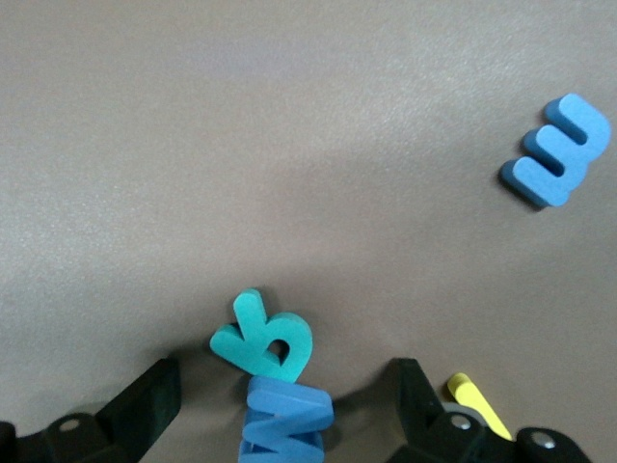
Would you say the yellow letter at pixel <478, 403> is to the right of my fingertips? True or false?
=> True
In the camera view, which way is the yellow letter at pixel <478, 403> from the blue letter at pixel <284, 421>: left or right?
=> Right
To put the teal letter at pixel <263, 337> at the blue letter at pixel <284, 421>, which way in the frame must it move? Answer with up or down.
=> Down
The spot occupied by the yellow letter at pixel <478, 403> is where the teal letter at pixel <263, 337> needs to end up; what move in the camera's left/right, up/down and forward/back directions gets it there? In cm, please.
=> 7.9 centimetres right, 2.6 centimetres down, 0.4 centimetres forward
